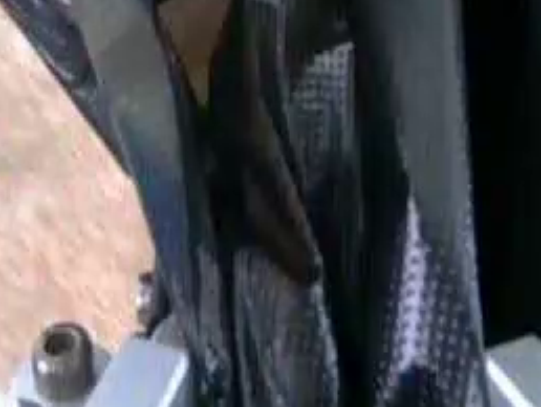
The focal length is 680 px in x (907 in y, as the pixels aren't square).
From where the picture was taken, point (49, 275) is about 13.1 inches away.
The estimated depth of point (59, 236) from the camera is 13.4 inches.
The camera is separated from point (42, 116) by 14.1 inches.
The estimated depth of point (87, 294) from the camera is 13.1 inches.
